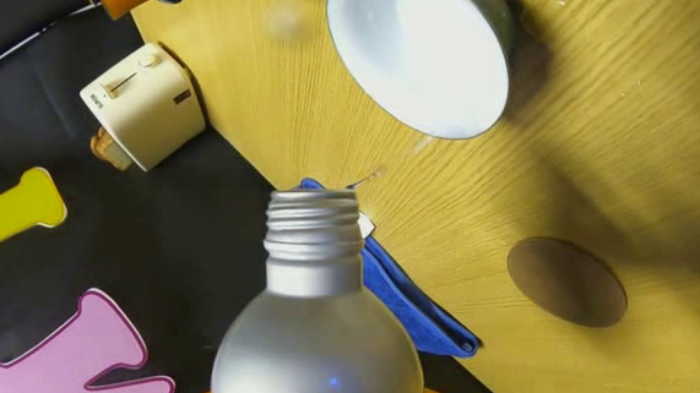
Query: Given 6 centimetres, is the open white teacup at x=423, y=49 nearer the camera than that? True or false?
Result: False.
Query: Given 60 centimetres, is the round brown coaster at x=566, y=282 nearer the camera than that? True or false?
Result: True.
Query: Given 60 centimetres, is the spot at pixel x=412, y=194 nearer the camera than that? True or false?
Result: True.
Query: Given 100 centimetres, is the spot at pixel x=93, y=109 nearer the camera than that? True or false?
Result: True.
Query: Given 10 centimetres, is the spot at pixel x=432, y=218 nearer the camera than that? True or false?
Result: False.
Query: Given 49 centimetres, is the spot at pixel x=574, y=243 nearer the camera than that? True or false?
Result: True.
